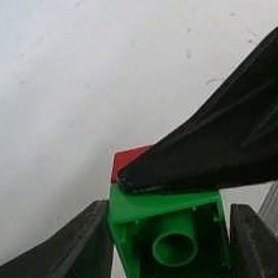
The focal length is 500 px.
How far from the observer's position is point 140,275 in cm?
14.8

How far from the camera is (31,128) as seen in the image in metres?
0.39

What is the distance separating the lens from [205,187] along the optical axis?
135 mm

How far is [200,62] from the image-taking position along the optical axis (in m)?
0.51

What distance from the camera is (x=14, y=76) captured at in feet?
1.27

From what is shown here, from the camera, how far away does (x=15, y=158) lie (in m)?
0.38

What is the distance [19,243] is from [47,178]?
0.05 meters

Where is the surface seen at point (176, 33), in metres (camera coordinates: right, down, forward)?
(0.038, -0.104, 0.492)

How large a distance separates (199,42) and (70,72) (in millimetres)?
157

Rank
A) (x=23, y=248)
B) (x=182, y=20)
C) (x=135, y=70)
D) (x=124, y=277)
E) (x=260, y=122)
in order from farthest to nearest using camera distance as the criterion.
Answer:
(x=182, y=20) → (x=135, y=70) → (x=124, y=277) → (x=23, y=248) → (x=260, y=122)

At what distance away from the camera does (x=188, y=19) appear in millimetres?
504

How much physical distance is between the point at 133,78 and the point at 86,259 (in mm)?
355

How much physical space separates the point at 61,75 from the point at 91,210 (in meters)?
0.29

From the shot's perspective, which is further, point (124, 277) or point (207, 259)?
point (124, 277)

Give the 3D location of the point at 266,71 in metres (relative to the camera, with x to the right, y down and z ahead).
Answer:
(0.041, -0.022, 0.156)

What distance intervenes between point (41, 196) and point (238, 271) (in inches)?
11.63

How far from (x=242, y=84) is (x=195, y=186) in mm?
40

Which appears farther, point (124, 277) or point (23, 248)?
point (124, 277)

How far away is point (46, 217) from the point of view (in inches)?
15.35

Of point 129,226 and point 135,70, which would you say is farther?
point 135,70

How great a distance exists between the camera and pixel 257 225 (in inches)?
4.63

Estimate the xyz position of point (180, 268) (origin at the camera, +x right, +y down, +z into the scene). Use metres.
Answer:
(0.013, 0.039, 0.149)

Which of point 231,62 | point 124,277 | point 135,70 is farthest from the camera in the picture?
point 231,62
